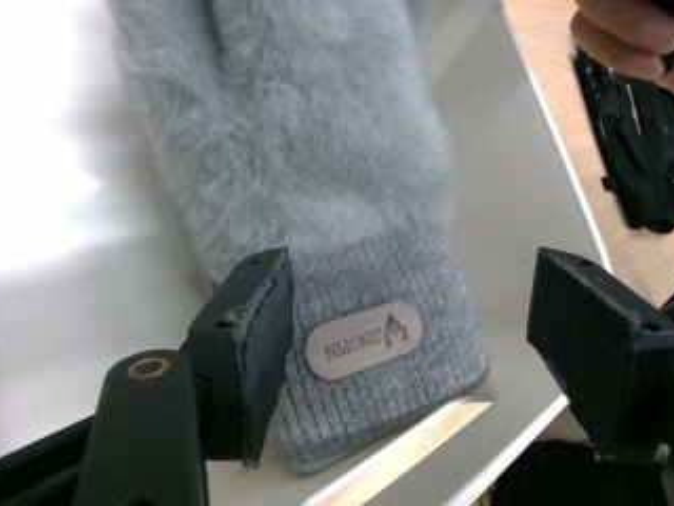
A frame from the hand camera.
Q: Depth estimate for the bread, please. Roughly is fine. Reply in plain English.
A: The camera can't see the bread from here.
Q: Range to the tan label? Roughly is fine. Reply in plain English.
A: I'd say 155 mm.
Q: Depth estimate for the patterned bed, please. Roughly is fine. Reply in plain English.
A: This photo doesn't show any patterned bed.
